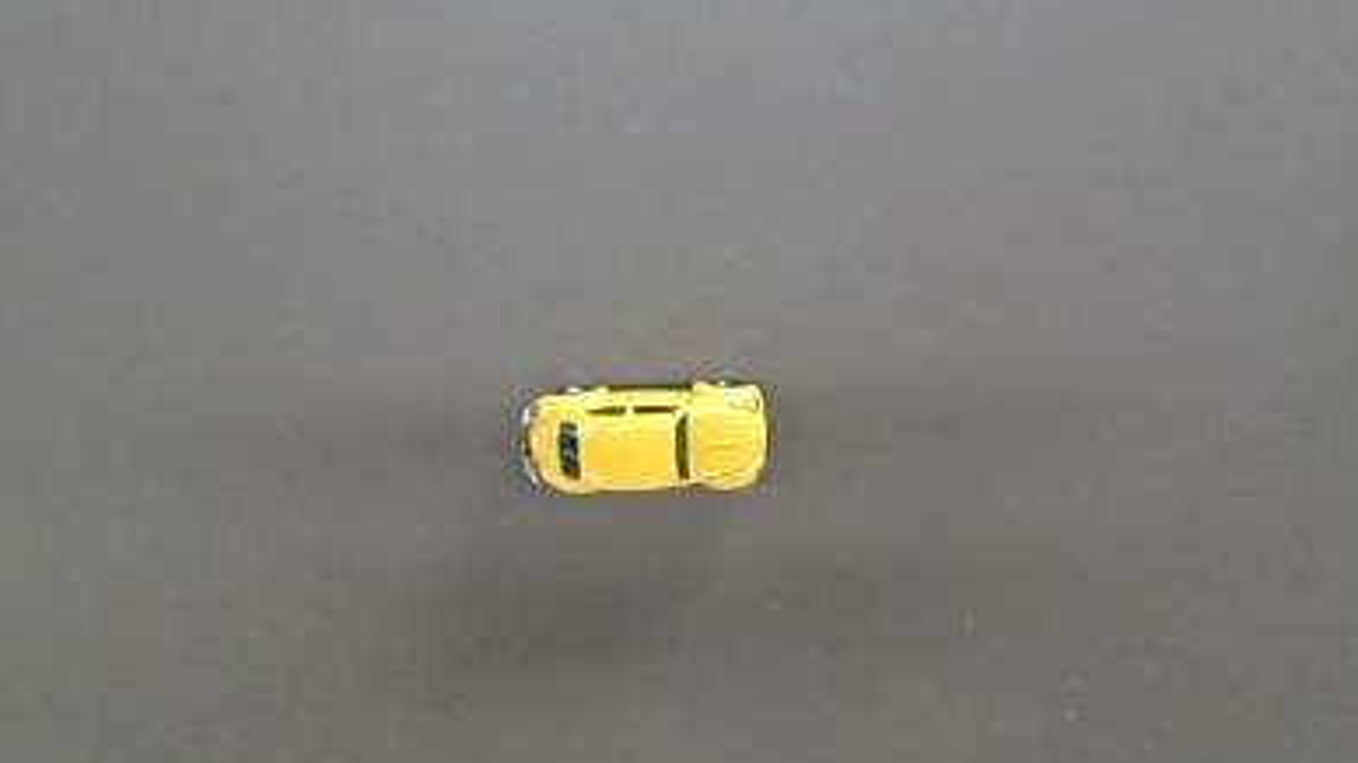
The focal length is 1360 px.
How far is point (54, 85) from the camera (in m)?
0.594
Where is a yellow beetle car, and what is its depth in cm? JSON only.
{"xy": [673, 435], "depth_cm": 59.0}
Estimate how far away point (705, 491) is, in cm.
63.2
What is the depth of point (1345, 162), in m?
0.597
